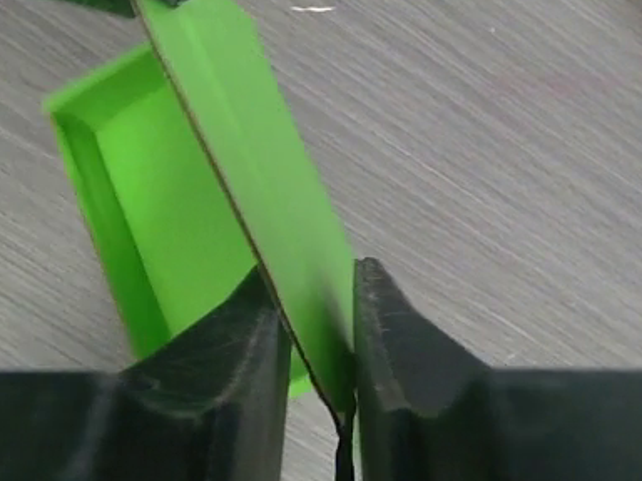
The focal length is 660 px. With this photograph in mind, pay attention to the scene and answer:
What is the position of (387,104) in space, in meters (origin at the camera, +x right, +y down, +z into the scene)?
(0.036, -0.074, 0.351)

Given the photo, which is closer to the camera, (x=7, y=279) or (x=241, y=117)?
(x=241, y=117)

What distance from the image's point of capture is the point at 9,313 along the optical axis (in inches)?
10.95

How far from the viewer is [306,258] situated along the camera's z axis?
13.9 centimetres

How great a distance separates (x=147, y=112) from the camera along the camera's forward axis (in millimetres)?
241

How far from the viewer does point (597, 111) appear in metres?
0.39

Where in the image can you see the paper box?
(256, 149)

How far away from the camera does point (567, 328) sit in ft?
1.16

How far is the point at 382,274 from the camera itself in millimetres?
128

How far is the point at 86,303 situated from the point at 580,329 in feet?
0.83

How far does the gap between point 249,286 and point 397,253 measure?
221 mm

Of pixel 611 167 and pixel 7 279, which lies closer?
pixel 7 279

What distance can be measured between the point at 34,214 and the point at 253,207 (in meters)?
0.21

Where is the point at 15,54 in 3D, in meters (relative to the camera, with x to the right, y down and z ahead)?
(-0.142, -0.087, 0.300)

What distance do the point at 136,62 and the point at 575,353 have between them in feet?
0.88

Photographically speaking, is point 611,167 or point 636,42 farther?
point 636,42

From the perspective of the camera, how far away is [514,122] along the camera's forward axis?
0.37 metres

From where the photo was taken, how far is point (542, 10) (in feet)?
1.31
